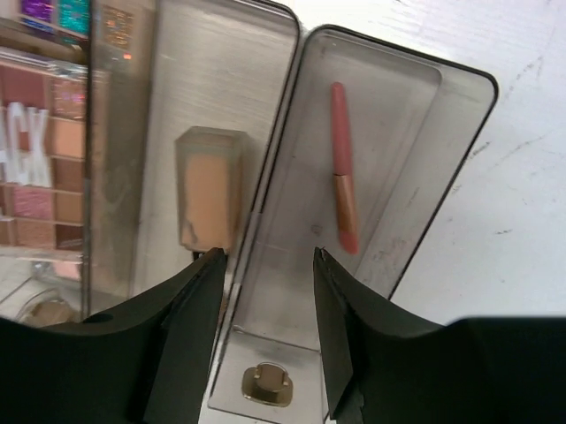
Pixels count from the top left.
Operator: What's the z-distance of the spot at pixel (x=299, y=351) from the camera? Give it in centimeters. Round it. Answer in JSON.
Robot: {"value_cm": 28}
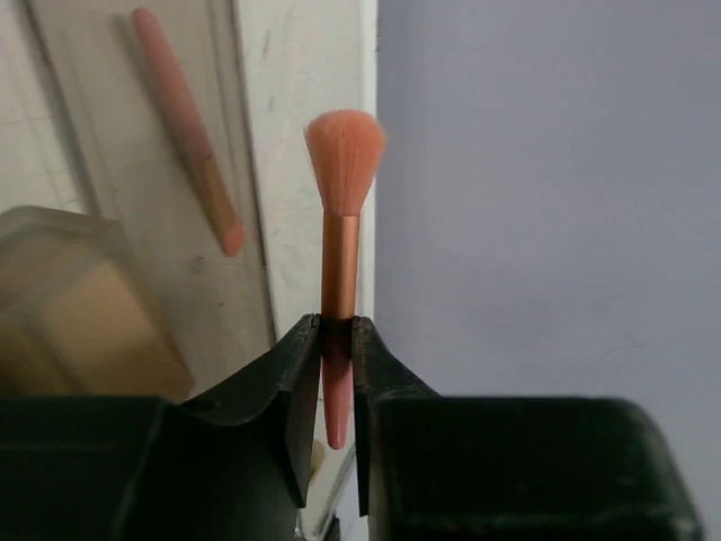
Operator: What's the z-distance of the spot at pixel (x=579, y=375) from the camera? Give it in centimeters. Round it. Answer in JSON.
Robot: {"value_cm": 49}
